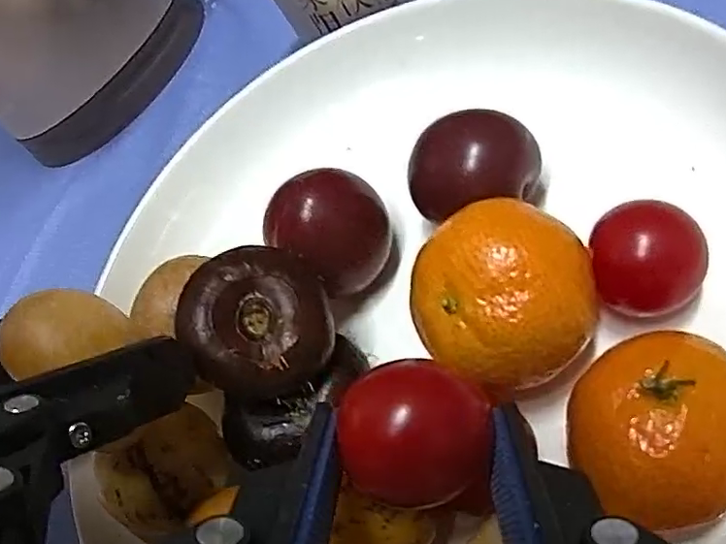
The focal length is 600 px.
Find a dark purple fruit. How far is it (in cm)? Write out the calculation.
Location: (471, 154)
Edges: (409, 177), (537, 142)
Size in pixels = √((537 - 409)² + (177 - 142)²) = 133 px
Actual size ≈ 3.8 cm
Depth = focal length · actual size / size in pixels = 600 · 3.8 / 133 = 17.1 cm
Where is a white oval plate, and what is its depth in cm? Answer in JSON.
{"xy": [639, 98], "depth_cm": 18.1}
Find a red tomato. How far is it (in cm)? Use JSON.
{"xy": [649, 246], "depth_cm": 13.6}
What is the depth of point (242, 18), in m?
0.320
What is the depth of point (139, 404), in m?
0.117
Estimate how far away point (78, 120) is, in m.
0.302
